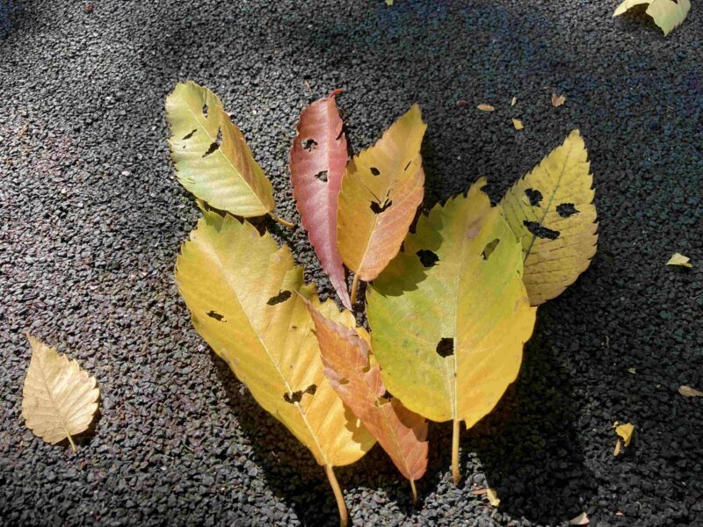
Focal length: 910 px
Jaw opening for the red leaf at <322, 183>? It's about 2.3 centimeters across.
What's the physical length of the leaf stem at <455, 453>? It measures roughly 2.6 centimeters.
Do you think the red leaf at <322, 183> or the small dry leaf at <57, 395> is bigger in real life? The red leaf, I'd say.
